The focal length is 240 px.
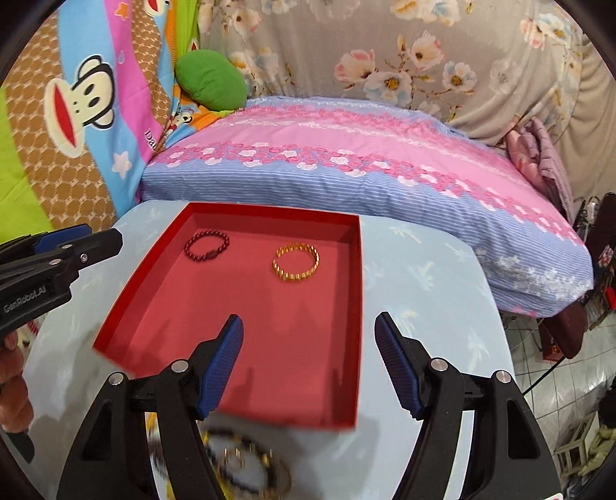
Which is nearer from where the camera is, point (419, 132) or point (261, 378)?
point (261, 378)

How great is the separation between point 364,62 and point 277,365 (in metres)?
1.110

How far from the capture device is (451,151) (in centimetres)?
61.7

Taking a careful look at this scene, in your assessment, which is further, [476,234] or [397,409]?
[476,234]

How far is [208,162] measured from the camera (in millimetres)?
430

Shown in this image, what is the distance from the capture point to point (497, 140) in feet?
2.444

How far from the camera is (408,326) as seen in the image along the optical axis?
0.233 meters

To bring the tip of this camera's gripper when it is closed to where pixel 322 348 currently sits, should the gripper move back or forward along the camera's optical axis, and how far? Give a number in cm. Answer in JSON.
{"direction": "forward", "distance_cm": 8.7}

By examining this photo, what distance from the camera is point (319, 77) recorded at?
2.759 ft

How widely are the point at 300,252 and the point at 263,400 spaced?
7.30 inches

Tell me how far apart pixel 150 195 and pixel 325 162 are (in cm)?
40.0

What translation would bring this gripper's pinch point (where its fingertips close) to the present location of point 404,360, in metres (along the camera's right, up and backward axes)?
(0.034, -0.001, 0.052)

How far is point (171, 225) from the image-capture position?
0.271 meters

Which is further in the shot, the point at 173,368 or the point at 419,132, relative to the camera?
the point at 419,132

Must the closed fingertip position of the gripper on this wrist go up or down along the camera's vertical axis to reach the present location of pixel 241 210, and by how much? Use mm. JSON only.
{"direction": "up", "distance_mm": 101}

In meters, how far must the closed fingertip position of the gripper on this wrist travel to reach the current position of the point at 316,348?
0.100

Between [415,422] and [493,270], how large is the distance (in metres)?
0.375

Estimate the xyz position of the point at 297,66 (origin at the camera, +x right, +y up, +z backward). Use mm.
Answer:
(-52, 855, -806)

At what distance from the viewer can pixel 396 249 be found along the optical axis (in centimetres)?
31.8

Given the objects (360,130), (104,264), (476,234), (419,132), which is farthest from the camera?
(419,132)

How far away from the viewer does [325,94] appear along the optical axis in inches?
35.82

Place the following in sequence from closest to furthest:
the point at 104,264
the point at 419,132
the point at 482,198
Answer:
the point at 104,264, the point at 482,198, the point at 419,132

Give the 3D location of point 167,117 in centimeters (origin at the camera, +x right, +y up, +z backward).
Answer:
(-39.7, 39.7, -49.6)

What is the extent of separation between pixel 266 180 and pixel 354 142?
0.278 metres

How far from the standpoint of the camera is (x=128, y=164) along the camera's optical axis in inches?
14.69

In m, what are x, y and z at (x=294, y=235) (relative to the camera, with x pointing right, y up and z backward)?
(-0.019, 0.032, -0.321)

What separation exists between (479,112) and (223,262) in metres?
1.168
